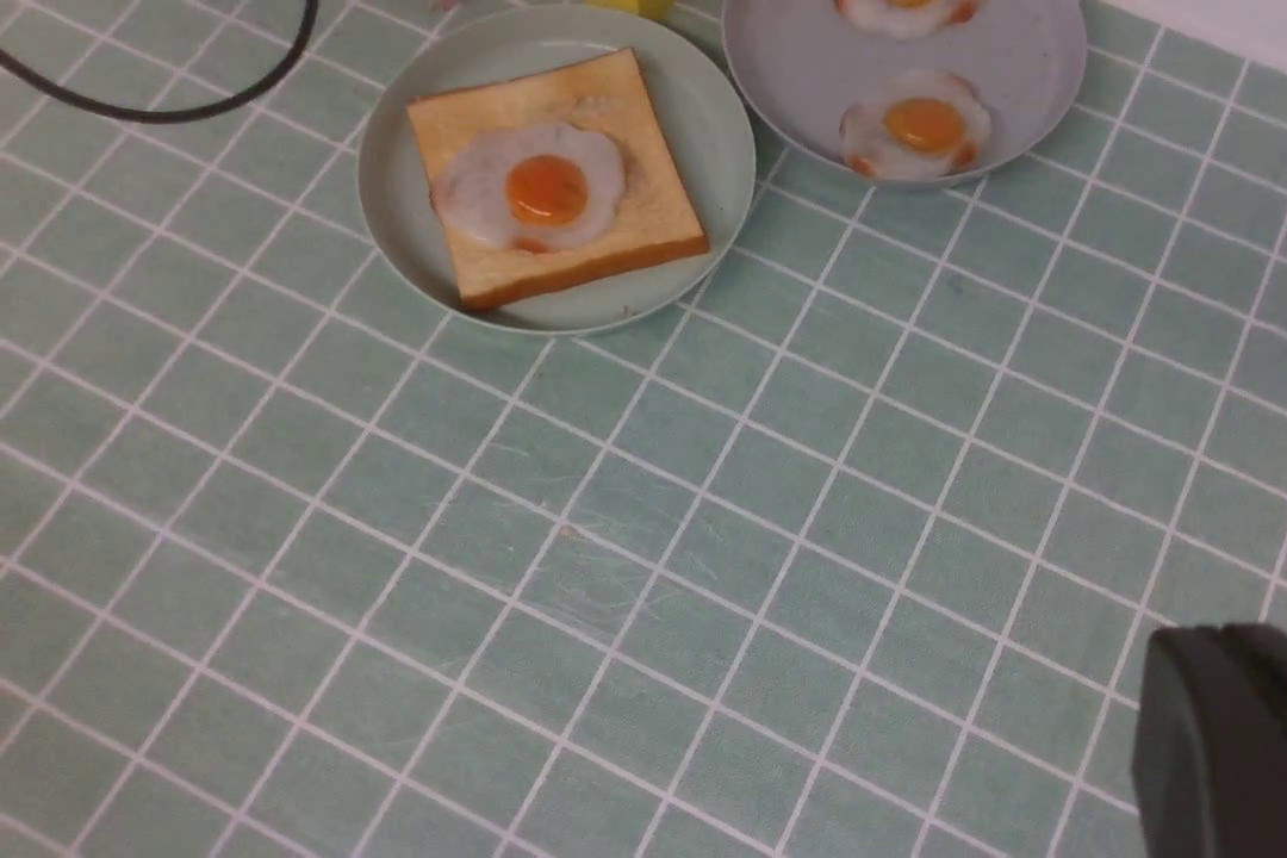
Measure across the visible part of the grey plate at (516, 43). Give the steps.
Actual span ≈ 19.1 cm
Opposite edges: (358, 169), (754, 169)
Apparent span = 754 − 358 = 396 px
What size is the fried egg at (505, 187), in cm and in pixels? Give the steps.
Actual span ≈ 9.0 cm
Opposite edges: (430, 187), (625, 187)
Apparent span = 625 − 430 = 195 px
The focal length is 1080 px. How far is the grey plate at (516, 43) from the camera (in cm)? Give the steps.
Depth = focal length × actual span ÷ apparent span = 1080 × 19.1 ÷ 396 = 52.1 cm
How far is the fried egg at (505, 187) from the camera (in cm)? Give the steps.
Depth = focal length × actual span ÷ apparent span = 1080 × 9.0 ÷ 195 = 49.8 cm
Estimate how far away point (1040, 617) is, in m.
0.468
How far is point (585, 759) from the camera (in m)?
0.440
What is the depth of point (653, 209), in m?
0.511
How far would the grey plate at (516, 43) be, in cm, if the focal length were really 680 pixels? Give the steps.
Depth = focal length × actual span ÷ apparent span = 680 × 19.1 ÷ 396 = 32.8 cm
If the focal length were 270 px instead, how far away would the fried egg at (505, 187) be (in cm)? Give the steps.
Depth = focal length × actual span ÷ apparent span = 270 × 9.0 ÷ 195 = 12.5 cm
